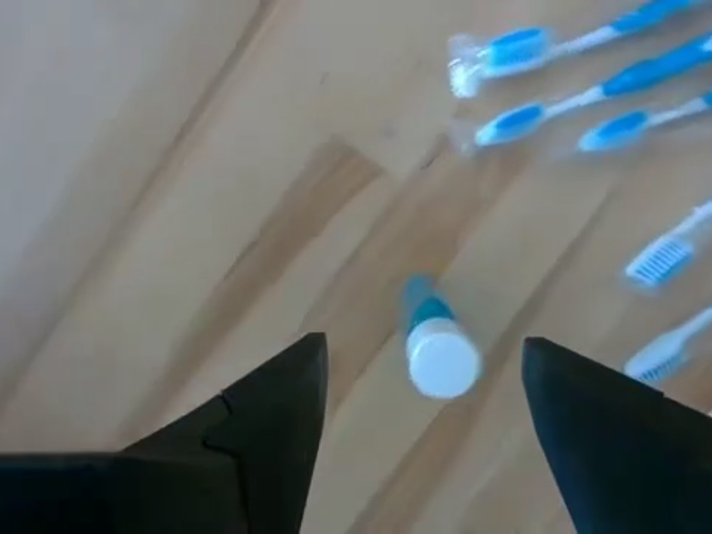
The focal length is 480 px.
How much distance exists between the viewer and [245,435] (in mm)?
64

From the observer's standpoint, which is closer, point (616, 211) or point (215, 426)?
point (215, 426)

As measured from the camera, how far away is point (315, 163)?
0.228 meters

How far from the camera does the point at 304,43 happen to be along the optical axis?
22.2cm

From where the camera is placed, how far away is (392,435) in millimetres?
243

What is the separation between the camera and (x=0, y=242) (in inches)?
9.08

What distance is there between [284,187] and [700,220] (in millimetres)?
206

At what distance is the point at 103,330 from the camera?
0.236 m

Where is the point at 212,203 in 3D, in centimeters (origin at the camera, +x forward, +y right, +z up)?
(23.0, -6.7, 3.0)

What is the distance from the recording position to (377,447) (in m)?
0.243

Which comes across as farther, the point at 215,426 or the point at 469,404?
the point at 469,404

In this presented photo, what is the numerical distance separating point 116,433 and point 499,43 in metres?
0.264

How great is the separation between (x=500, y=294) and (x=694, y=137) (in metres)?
0.122

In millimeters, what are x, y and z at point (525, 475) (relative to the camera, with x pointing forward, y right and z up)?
(245, 89, -110)

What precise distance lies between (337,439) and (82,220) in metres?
0.161

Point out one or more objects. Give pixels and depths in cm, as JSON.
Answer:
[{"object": "small white-capped blue bottle", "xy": [433, 344], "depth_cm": 14.5}]

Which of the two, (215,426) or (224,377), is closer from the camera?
(215,426)

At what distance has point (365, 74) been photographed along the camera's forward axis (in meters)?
0.223
